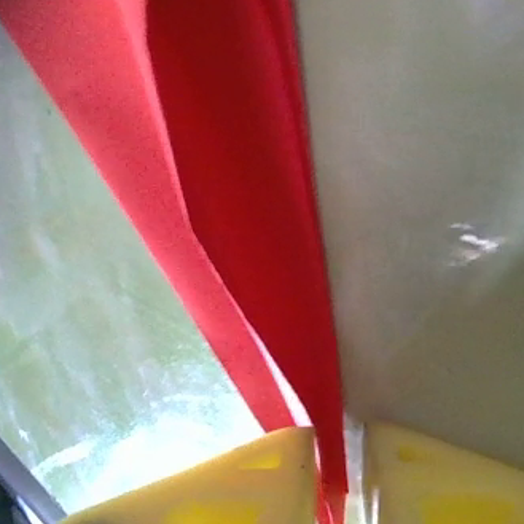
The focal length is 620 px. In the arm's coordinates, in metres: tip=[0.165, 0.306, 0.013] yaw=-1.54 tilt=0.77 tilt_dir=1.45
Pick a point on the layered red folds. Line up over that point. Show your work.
Layered red folds: at (236, 145)
Where the gripper would land: (341, 451)
Offset right in the picture ≈ -0.017 m
Offset up in the picture ≈ 0.046 m
Picture right, in the arm's axes = (cos(yaw), sin(yaw)) = (cos(-1.54), sin(-1.54)) = (0.031, -1.000)
Picture up, in the arm's axes = (-sin(yaw), cos(yaw)) = (1.000, 0.031)
Move = offset right × picture right + offset up × picture up = -0.017 × (0.031, -1.000) + 0.046 × (1.000, 0.031) = (0.045, 0.018) m
Target = tip + move = (0.165, 0.306) + (0.045, 0.018) = (0.210, 0.324) m
Length of the move = √(0.045² + 0.018²) = 0.048 m
Lined up before moving (within 0.02 m)? 0.048 ≥ 0.02, so no
